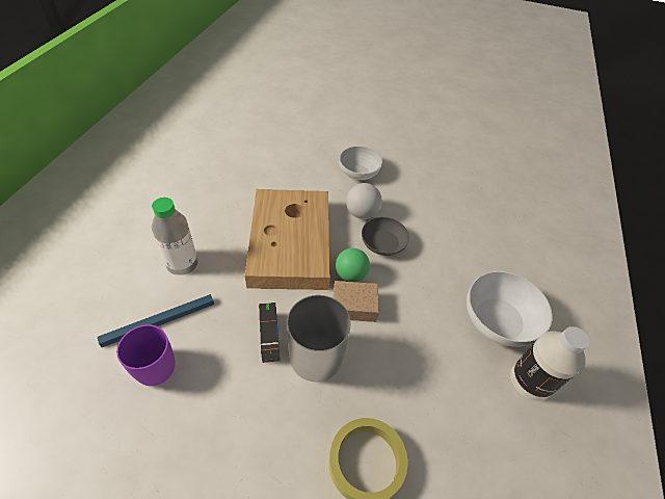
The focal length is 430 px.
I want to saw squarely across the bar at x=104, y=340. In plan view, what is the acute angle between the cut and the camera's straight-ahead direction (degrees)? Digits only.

28

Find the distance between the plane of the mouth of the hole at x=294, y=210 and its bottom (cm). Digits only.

2.1

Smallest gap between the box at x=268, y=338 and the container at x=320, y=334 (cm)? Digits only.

1.3

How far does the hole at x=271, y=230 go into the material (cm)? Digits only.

0.6

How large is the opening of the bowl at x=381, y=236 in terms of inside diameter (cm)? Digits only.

8.3

